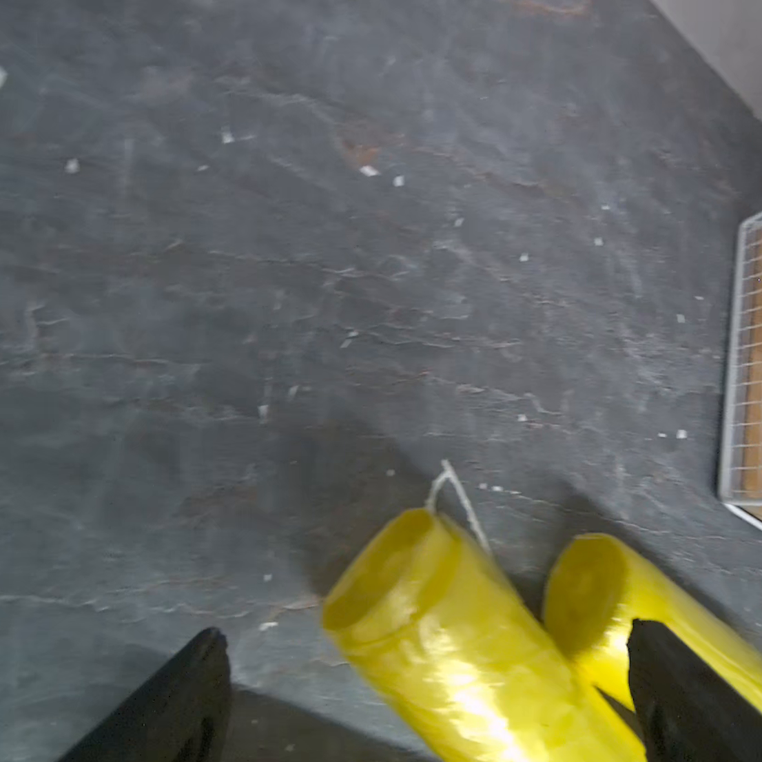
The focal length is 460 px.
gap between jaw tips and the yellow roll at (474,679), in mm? 48
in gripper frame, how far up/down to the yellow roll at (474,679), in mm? down 41
